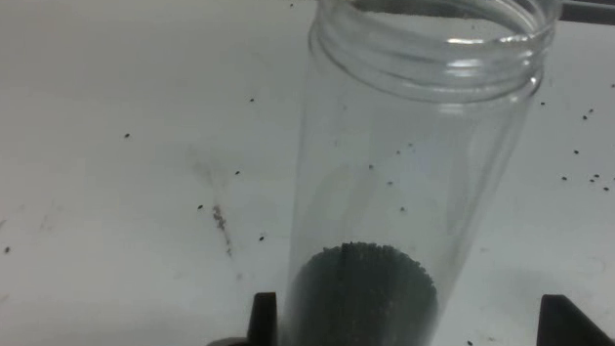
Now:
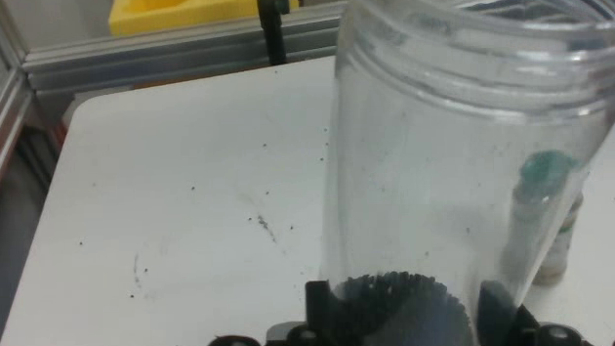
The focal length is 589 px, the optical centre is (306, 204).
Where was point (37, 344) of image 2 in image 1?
out of view
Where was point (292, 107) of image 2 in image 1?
[300, 56]
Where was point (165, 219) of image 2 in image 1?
[67, 174]
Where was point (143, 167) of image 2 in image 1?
[60, 87]
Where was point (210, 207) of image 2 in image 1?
[143, 173]
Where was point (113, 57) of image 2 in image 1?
out of view
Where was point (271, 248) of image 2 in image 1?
[222, 265]
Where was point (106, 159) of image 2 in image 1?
[11, 63]
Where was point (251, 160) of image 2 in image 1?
[224, 117]
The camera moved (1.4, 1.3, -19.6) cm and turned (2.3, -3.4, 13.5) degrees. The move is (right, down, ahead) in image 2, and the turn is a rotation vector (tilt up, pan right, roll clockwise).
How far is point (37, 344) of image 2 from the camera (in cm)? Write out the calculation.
In image 1: out of view, so can't triangulate
Depth by eye ≈ 46.3 cm
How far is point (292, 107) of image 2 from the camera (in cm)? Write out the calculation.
In image 1: (300, 56)
Lens distortion: small
Without the rotation = (300, 56) rotated by (-2.3, 3.4, -13.5) degrees = (303, 82)
Parallax in y = 82 − 107 = -25 px
Pixels from centre = 82 − 204 = -122 px
Depth = (focal length × move down − pixels from centre × move ahead) / parallax = (589 × 1.3 − (-122) × (-19.6)) / (-25) = (765.7 − 2391.2) / (-25) = -1625.5 / (-25) = 65.0 cm
